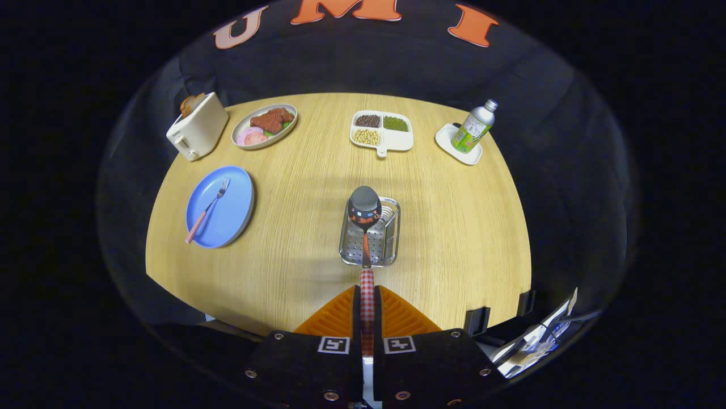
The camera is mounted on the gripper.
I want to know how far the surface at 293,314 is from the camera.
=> 270 mm
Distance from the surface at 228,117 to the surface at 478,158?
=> 854 mm
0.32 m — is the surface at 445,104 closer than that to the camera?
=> no
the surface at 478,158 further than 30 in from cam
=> no
